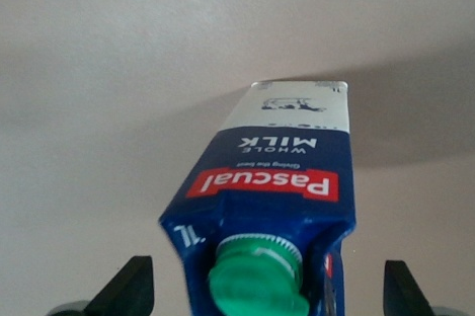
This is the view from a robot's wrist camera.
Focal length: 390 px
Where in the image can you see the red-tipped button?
not in the image

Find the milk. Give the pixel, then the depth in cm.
column 270, row 219, 13.1cm

